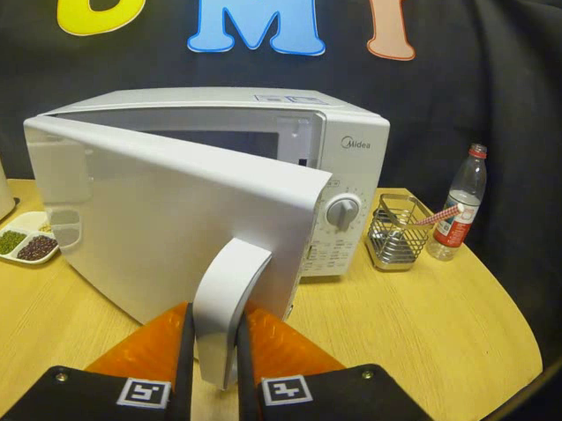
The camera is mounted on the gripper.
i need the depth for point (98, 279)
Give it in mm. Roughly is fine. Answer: 262 mm.
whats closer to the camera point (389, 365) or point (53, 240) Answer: Point (389, 365).
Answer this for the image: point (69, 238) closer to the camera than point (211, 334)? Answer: No.
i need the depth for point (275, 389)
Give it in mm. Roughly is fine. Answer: 70 mm.
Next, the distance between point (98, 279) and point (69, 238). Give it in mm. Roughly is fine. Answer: 64 mm.
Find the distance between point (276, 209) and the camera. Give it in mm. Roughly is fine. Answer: 116 mm.
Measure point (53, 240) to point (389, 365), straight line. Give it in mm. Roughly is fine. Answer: 519 mm.
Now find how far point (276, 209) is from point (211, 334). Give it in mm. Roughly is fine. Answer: 75 mm.
